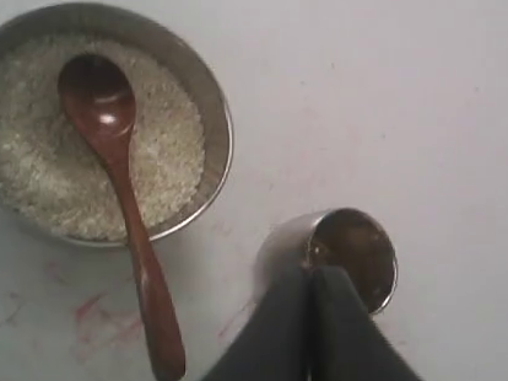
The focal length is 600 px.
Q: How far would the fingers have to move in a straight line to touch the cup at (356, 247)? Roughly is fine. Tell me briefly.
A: 29 cm in a straight line.
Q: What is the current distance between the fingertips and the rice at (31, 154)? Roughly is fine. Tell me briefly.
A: Around 25 cm, I'd say.
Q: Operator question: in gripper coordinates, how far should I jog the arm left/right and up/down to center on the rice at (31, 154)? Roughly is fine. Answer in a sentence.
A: Move 15 cm left and 4 cm down.
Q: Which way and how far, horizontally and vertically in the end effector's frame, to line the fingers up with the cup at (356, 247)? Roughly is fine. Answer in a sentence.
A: You'd move 3 cm right and 13 cm down.
